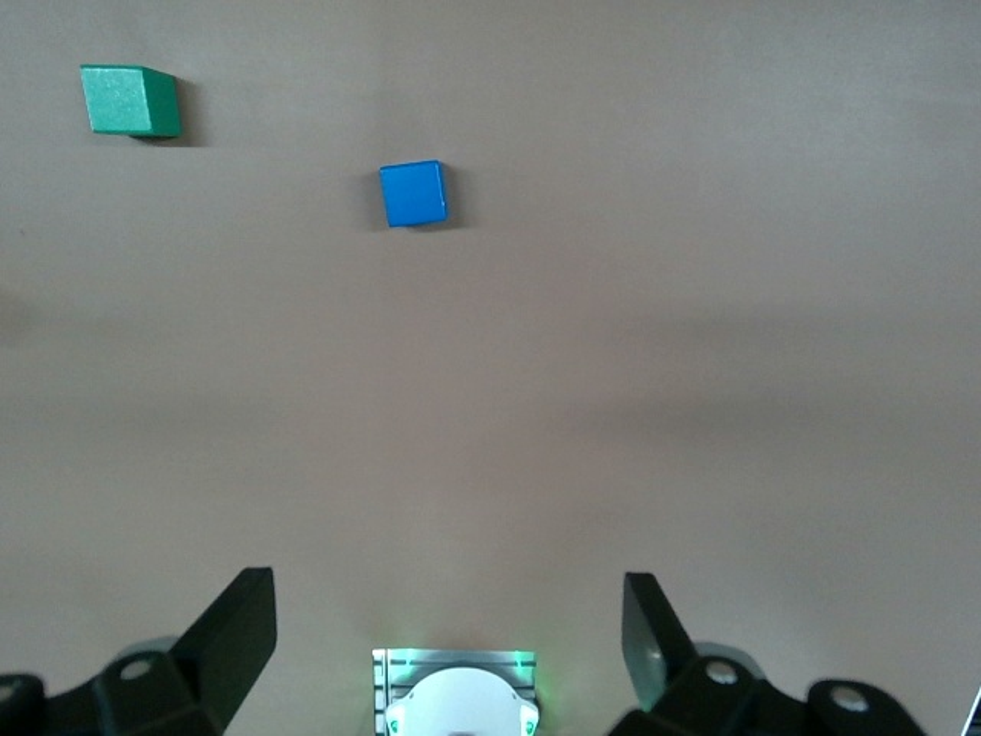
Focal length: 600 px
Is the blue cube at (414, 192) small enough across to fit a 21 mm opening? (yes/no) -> No.
